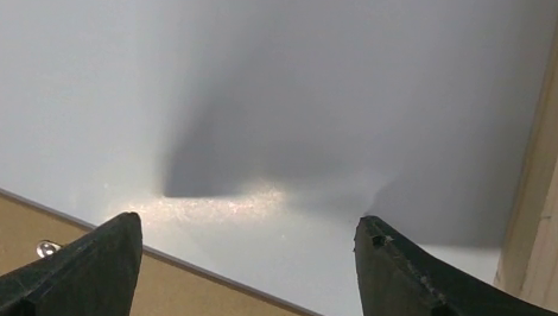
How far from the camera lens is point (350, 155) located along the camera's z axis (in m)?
0.146

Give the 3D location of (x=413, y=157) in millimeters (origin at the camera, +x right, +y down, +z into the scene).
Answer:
(37, 0, 143)

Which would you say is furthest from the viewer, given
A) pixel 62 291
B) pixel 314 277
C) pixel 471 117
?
pixel 314 277

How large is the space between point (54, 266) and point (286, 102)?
0.240 ft

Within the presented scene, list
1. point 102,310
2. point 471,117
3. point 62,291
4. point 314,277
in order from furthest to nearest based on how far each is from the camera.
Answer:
point 314,277 → point 471,117 → point 102,310 → point 62,291

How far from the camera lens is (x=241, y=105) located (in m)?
0.146

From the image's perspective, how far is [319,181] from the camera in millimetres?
151

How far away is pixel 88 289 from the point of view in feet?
0.345

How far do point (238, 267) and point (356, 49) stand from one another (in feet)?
0.259

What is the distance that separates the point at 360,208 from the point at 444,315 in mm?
75

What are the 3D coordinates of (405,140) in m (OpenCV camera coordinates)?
(0.034, -0.005, 0.141)

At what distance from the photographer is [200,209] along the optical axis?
16.1 cm

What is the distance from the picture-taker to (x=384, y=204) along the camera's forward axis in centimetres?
15.0

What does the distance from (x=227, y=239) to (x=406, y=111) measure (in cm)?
6.8

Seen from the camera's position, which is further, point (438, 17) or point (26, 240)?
point (26, 240)

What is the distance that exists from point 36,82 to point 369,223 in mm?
108

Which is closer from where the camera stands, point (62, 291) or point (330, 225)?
point (62, 291)

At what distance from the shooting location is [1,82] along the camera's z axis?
15.7 cm

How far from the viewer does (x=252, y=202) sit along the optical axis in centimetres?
15.7

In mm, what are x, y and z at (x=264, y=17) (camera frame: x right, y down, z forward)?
(-4, -37, 136)

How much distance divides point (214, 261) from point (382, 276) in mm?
70

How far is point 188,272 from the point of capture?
0.170 m
